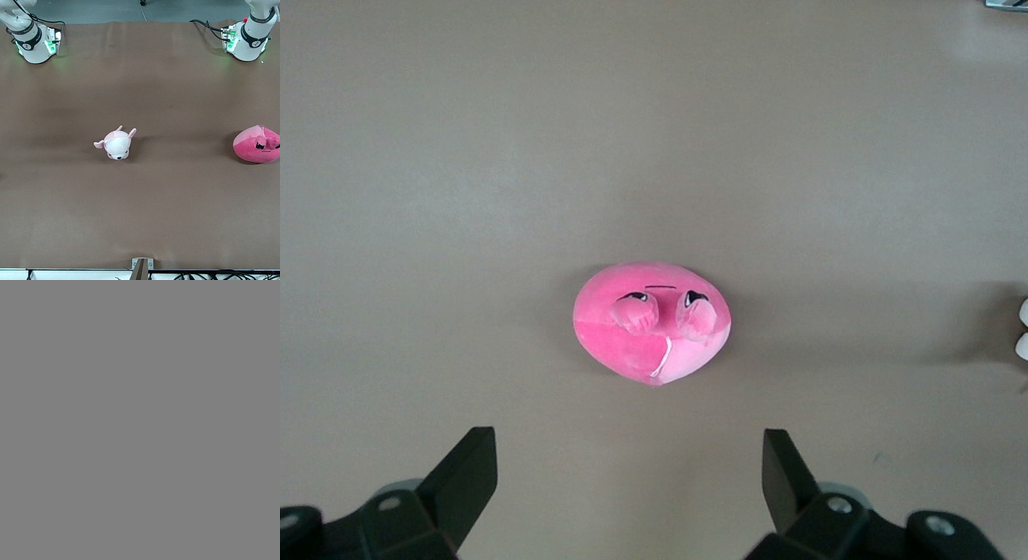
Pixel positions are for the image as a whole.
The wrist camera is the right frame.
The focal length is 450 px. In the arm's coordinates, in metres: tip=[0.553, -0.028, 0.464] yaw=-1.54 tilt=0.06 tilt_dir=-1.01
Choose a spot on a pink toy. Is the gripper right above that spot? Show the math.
Pink toy: pixel (652, 324)
Where the gripper would land: (634, 327)
Offset right in the image: about 0.019 m
Offset up in the image: about 0.001 m
Image right, in the arm's axes = (cos(yaw), sin(yaw)) = (cos(-1.54), sin(-1.54)) = (0.031, -1.000)
Image up, in the arm's axes = (-sin(yaw), cos(yaw)) = (1.000, 0.031)
Move = offset right * image right + offset up * image up = 0.019 * (0.031, -1.000) + 0.001 * (1.000, 0.031) = (0.002, -0.019) m
New position = tip + move = (0.553, -0.028) + (0.002, -0.019) = (0.555, -0.047) m
Length of the move = sqrt(0.002^2 + (-0.019)^2) = 0.019 m
Lined up (within 0.02 m)? 0.019 < 0.02, so yes
